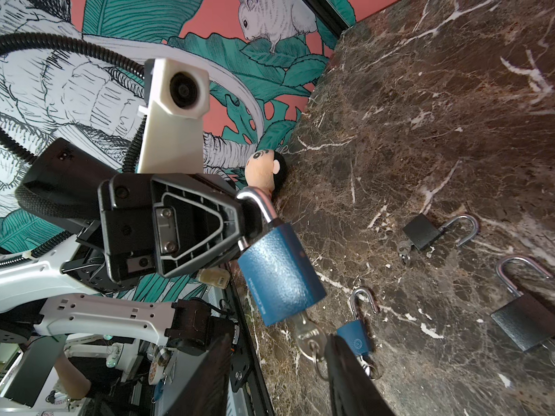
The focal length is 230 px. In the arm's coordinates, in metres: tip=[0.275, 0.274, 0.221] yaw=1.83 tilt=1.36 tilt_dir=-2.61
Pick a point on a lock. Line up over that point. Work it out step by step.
Lock: pixel (523, 318)
Where the gripper would land: (473, 396)
Offset right in the image ≈ 0.061 m
Offset up in the image ≈ 0.038 m
Image right, in the arm's axes = (cos(yaw), sin(yaw)) = (cos(1.83), sin(1.83)) = (-0.256, 0.967)
Image up, in the arm's axes = (-sin(yaw), cos(yaw)) = (-0.967, -0.256)
Move = offset right * image right + offset up * image up = 0.061 * (-0.256, 0.967) + 0.038 * (-0.967, -0.256) = (-0.052, 0.049) m
Target = tip + move = (0.275, 0.274) + (-0.052, 0.049) = (0.223, 0.323) m
Distance to move = sqrt((-0.052)^2 + 0.049^2) = 0.071 m
Lined up already (within 0.02 m)? 0.071 >= 0.02, so no
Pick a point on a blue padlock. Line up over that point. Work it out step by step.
Blue padlock: pixel (285, 286)
Where the gripper would land: (473, 396)
Offset right in the image ≈ 0.014 m, ignoring height (the point only appears left of the landing spot because of the viewpoint)
Offset up in the image ≈ 0.018 m
Image right, in the arm's axes = (cos(yaw), sin(yaw)) = (cos(1.83), sin(1.83)) = (-0.256, 0.967)
Image up, in the arm's axes = (-sin(yaw), cos(yaw)) = (-0.967, -0.256)
Move = offset right * image right + offset up * image up = 0.014 * (-0.256, 0.967) + 0.018 * (-0.967, -0.256) = (-0.021, 0.009) m
Target = tip + move = (0.275, 0.274) + (-0.021, 0.009) = (0.254, 0.283) m
Distance to move = sqrt((-0.021)^2 + 0.009^2) = 0.023 m
Lined up already (within 0.02 m)? 0.023 >= 0.02, so no
